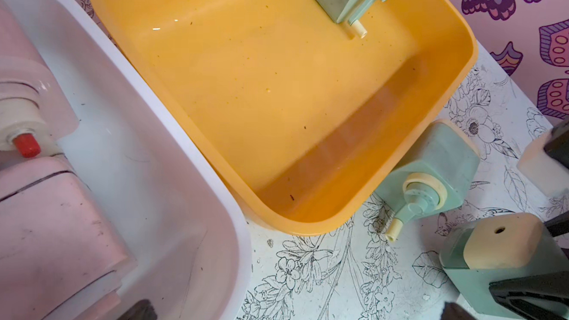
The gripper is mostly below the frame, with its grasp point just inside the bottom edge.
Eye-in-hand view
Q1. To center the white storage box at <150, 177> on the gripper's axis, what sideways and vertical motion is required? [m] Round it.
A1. left by 0.11 m and down by 0.03 m

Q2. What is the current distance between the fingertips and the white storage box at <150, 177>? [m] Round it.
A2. approx. 0.17 m

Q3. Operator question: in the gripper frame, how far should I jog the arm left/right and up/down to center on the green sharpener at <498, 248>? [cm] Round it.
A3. right by 16 cm and down by 8 cm

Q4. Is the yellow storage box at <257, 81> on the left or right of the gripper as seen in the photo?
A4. left

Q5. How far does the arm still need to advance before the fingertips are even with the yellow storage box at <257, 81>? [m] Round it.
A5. approx. 0.23 m

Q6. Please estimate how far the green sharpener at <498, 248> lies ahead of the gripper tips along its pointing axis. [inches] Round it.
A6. approx. 5 in

